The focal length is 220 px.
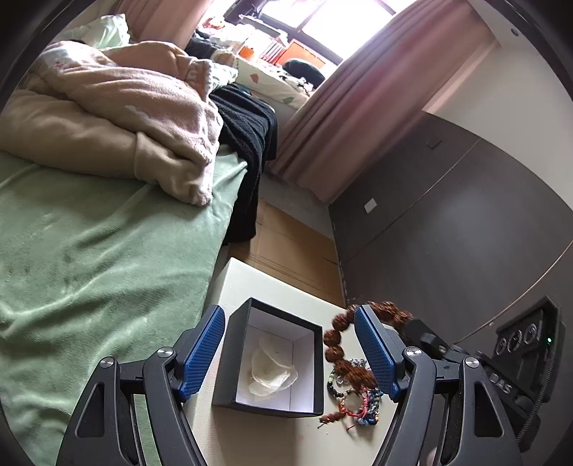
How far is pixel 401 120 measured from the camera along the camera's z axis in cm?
120.0

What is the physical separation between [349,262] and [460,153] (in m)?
0.927

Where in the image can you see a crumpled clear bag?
[272,369]

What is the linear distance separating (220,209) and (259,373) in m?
0.285

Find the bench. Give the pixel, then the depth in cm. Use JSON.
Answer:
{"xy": [251, 283], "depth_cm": 31.2}

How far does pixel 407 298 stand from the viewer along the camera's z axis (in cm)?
83.6

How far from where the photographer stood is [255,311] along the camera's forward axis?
24.0 cm

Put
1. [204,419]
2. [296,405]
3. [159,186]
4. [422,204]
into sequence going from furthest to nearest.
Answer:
[422,204], [159,186], [296,405], [204,419]

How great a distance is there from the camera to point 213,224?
0.352 metres

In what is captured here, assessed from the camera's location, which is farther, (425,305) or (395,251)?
(395,251)

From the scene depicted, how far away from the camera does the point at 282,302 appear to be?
32.6 cm

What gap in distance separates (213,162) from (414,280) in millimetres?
886

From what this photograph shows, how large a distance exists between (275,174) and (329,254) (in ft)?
2.276

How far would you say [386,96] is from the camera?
1.103 meters

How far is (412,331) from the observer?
145mm

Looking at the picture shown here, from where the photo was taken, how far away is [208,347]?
8.6 cm

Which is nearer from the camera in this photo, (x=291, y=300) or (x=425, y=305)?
(x=291, y=300)

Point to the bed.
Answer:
(90, 251)

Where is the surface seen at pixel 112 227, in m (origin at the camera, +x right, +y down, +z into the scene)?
(-0.222, -0.027, 0.213)

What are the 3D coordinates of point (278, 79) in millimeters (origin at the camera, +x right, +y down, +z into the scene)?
(-67, -1151, 1174)
